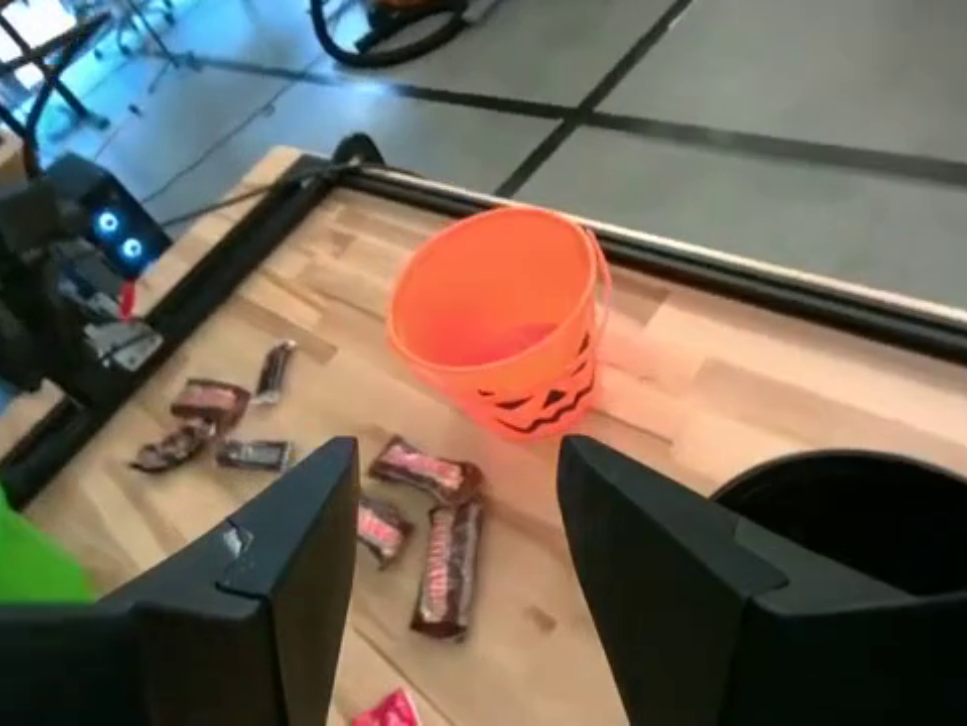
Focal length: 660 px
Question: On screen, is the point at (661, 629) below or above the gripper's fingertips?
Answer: below

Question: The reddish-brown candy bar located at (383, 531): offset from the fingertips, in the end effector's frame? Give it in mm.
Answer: left: 34; down: 225; forward: 304

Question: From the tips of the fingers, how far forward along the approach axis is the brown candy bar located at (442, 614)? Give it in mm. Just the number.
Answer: 245

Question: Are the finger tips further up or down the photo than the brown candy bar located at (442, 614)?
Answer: up

